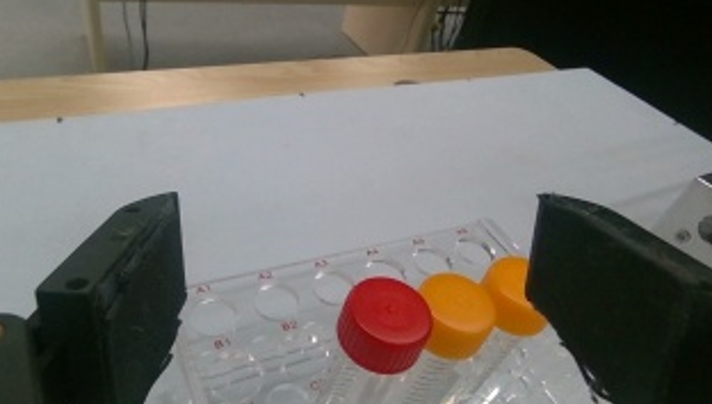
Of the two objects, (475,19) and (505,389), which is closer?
(505,389)

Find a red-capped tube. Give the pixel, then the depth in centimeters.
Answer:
(382, 325), 11.1 centimeters

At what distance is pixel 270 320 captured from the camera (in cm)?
17.5

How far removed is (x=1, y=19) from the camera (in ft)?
6.15

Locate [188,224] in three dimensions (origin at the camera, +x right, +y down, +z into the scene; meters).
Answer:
(-0.103, 0.014, 0.295)

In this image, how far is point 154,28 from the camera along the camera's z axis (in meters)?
2.01

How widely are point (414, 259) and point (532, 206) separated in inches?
8.11

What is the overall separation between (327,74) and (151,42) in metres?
1.66

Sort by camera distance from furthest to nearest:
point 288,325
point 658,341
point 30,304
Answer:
point 30,304 → point 288,325 → point 658,341

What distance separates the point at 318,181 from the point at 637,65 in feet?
3.34

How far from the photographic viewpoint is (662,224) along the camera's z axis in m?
0.34

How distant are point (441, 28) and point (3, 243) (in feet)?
6.16

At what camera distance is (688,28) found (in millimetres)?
1022

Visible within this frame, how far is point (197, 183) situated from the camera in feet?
1.07

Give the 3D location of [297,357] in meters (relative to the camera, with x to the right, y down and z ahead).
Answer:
(-0.020, 0.053, 0.167)

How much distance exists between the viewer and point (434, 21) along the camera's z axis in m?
1.89

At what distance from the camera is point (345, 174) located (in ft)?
1.22
